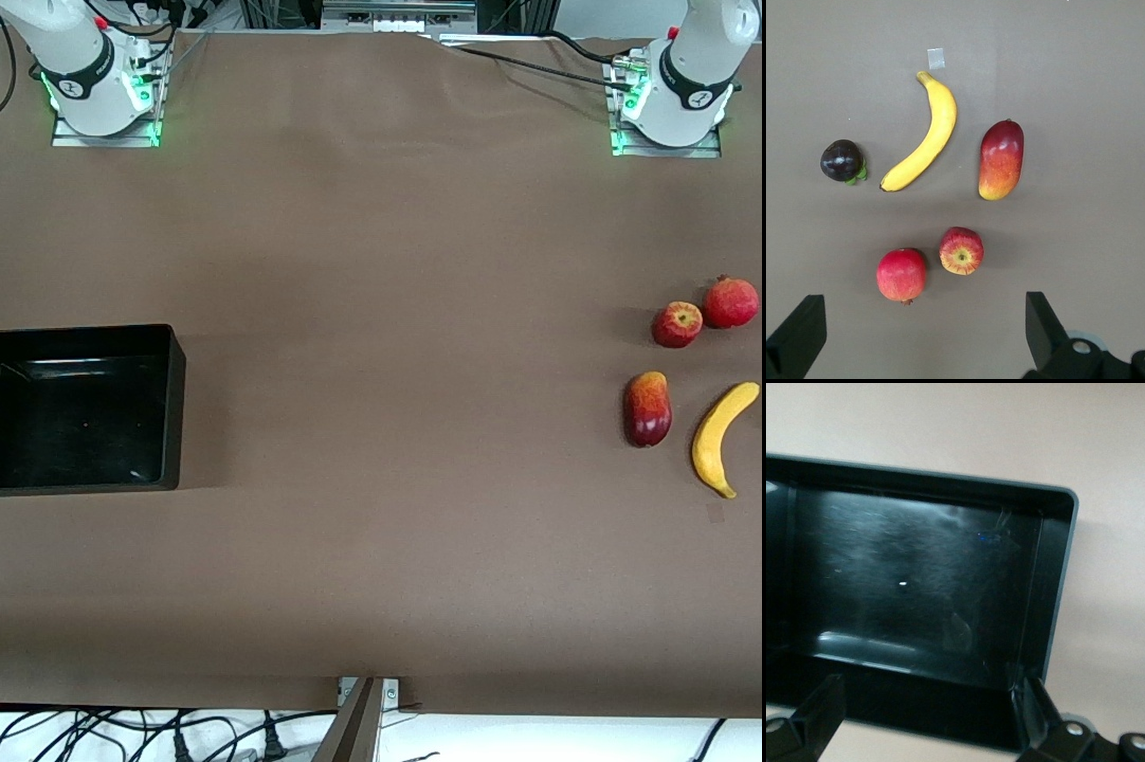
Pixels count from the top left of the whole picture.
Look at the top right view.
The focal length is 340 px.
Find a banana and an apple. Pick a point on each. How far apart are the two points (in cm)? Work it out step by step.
Banana: at (931, 134), depth ≈ 50.4 cm
Apple: at (961, 250), depth ≈ 49.3 cm
Difference in the image plane ≈ 17.6 cm
Depth difference = 50.4 − 49.3 = 1.1 cm
Straight-line distance = √(difference in the image plane² + depth difference²) = √(17.6² + 1.1²) = 17.6 cm
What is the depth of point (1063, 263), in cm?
56.6
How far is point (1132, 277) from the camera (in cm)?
57.0
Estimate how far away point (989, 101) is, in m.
0.526
